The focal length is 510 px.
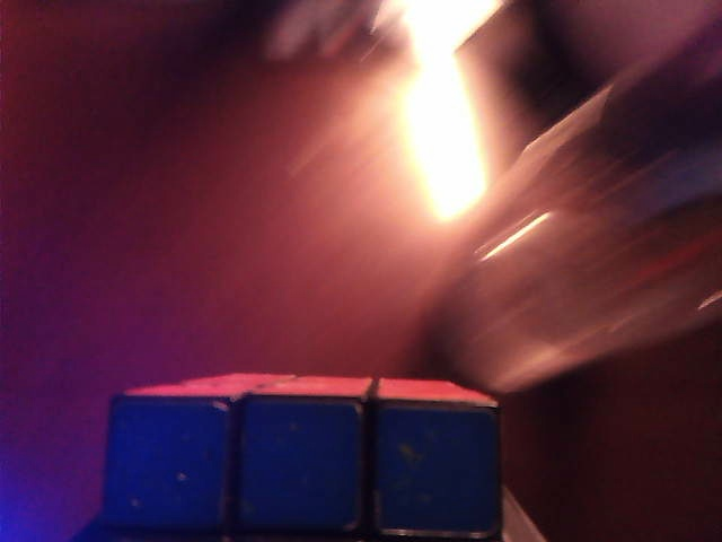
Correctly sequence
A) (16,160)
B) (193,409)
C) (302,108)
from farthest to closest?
(302,108) > (16,160) > (193,409)

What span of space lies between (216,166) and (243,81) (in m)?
0.053

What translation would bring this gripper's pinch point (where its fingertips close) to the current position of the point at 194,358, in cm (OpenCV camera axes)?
(-6.3, 0.0, 11.9)

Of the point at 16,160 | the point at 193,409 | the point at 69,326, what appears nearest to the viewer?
the point at 193,409

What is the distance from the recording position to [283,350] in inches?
8.77

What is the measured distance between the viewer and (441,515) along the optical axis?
7.3 centimetres

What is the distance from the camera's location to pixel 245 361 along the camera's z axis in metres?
0.218

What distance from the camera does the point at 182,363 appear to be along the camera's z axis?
0.213m

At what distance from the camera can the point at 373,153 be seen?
0.270 metres

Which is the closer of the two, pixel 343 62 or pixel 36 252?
pixel 36 252

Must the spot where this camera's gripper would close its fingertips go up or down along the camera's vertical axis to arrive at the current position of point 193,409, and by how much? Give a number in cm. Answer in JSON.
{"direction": "up", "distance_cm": 1.7}

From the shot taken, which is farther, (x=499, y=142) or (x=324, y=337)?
(x=499, y=142)

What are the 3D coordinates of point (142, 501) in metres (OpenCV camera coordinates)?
(-0.031, 0.032, 0.071)

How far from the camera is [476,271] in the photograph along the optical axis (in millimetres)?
239

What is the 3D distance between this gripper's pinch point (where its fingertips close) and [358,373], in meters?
0.129

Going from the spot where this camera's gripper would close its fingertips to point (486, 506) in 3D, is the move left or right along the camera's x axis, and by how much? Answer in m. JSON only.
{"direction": "right", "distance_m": 0.026}

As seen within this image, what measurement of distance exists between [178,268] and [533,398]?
17.0 centimetres

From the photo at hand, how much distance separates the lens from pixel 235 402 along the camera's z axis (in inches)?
2.90

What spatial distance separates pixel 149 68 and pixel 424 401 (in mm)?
253

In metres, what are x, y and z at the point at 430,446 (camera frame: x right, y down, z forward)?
(0.009, 0.026, 0.074)

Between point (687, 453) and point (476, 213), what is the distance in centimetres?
14.9

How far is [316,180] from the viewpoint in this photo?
257 millimetres

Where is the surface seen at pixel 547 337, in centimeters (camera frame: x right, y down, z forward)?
(7.0, 2.6, 19.9)

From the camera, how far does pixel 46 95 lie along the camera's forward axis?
248 mm

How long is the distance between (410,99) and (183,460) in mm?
251

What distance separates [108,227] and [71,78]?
0.278ft

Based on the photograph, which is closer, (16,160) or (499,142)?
(16,160)
